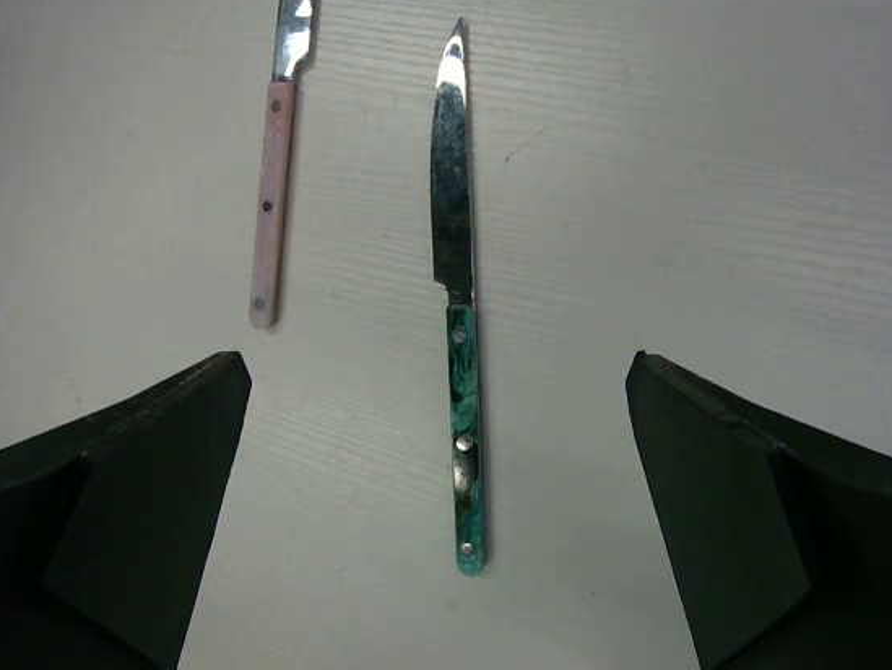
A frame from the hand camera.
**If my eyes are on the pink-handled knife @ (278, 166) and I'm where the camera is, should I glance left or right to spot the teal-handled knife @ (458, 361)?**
Right

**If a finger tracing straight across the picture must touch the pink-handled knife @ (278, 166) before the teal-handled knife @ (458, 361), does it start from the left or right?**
Left

